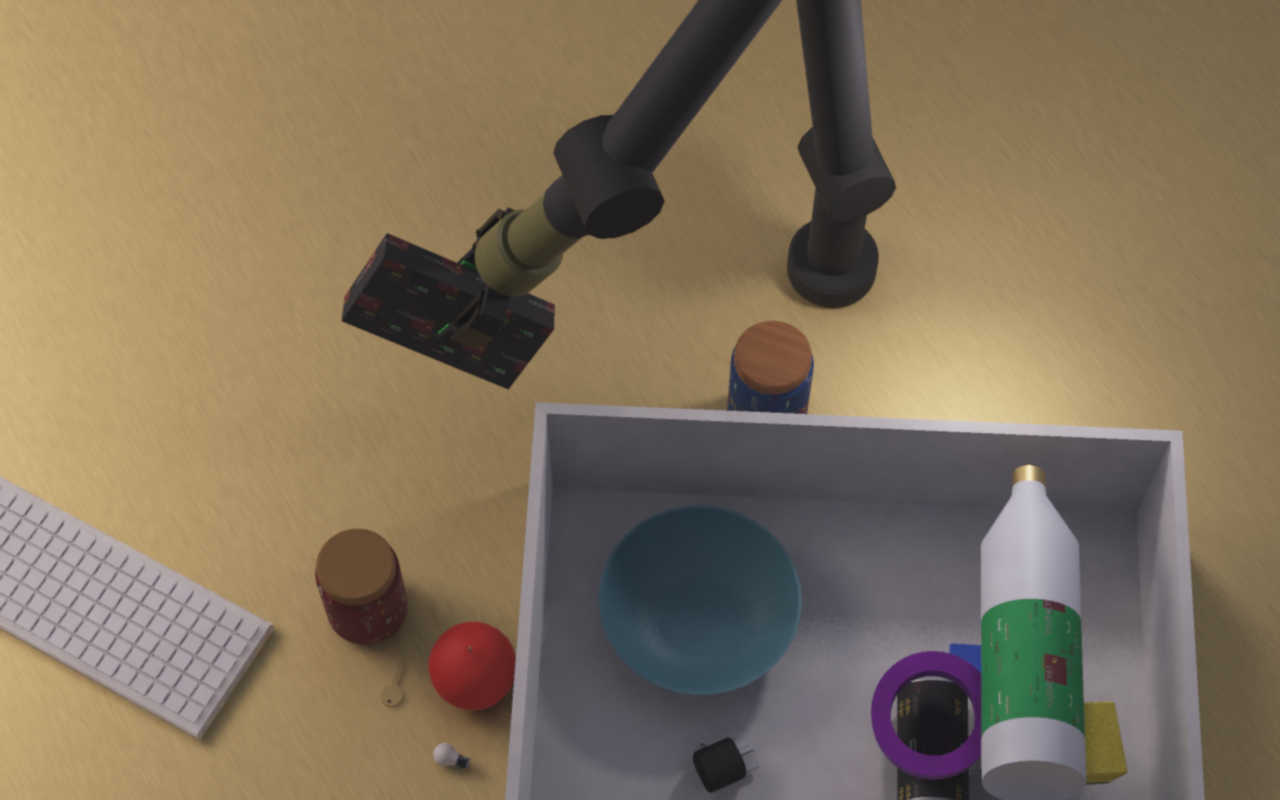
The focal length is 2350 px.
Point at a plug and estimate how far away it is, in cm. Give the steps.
Pixel: (723, 763)
Opposite edges: (698, 774), (753, 749)
Apparent span = √((753 − 698)² + (774 − 749)²) = 60 px
True span ≈ 5.9 cm
Distance from the camera = focal length × true span / apparent span = 2350 × 5.9 / 60 = 231.1 cm
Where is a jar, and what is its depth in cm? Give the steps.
Pixel: (361, 586)
Opposite edges: (321, 598), (401, 574)
Apparent span = √((401 − 321)² + (598 − 574)²) = 84 px
True span ≈ 7.8 cm
Distance from the camera = focal length × true span / apparent span = 2350 × 7.8 / 84 = 218.2 cm
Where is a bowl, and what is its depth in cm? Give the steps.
Pixel: (700, 600)
Opposite edges: (599, 600), (801, 600)
Apparent span = 801 − 599 = 202 px
True span ≈ 19.2 cm
Distance from the camera = focal length × true span / apparent span = 2350 × 19.2 / 202 = 223.4 cm
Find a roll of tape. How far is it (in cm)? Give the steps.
Pixel: (896, 684)
Opposite edges: (926, 651), (926, 778)
Apparent span = 778 − 651 = 127 px
True span ≈ 11.3 cm
Distance from the camera = focal length × true span / apparent span = 2350 × 11.3 / 127 = 209.1 cm
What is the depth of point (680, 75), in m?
1.908
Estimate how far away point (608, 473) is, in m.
2.300
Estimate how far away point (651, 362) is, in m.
2.403
